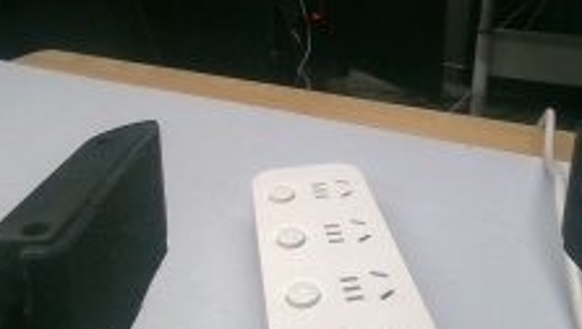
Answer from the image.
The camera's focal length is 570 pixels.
the power strip seen at [345, 304] distance from lens = 25 centimeters
camera range to the surface at [14, 116] = 53 centimeters
farther from viewpoint the surface at [186, 24] vs the surface at [478, 301] = the surface at [186, 24]
farther from viewpoint the surface at [518, 87] vs the surface at [345, 58] = the surface at [345, 58]
farther of the surface at [270, 291] and the surface at [241, 272] = the surface at [241, 272]
range the surface at [241, 272] to the power strip seen at [345, 304] = 9 centimeters
